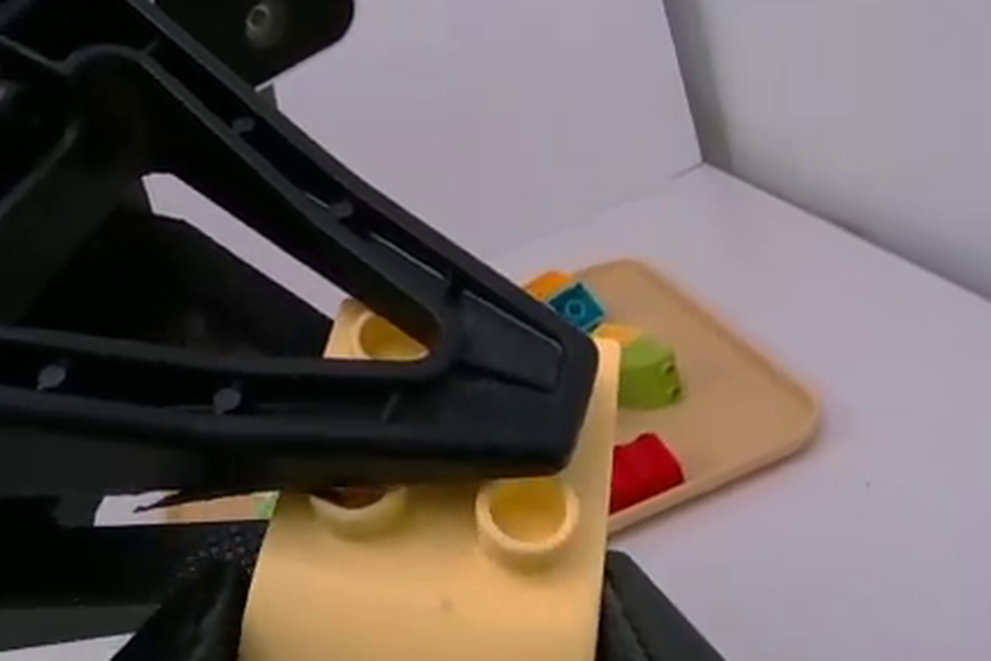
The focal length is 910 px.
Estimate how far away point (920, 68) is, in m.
0.542
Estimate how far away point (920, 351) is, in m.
0.505
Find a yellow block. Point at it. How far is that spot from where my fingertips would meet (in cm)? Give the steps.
Where the fingertips would meet: pixel (417, 608), depth ≈ 9.5 cm
Yellow block: pixel (421, 625), depth ≈ 8.0 cm
Forward = object depth − fingertip depth = 8.0 − 9.5 = -1.5 cm
Right of the fingertips ≈ 0.0 cm
Down from the fingertips ≈ -0.4 cm
Straight-line distance = √(forward² + right² + down²) = √((-1.5)² + 0.0² + (-0.4)²) = 1.6 cm
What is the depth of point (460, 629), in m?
0.080
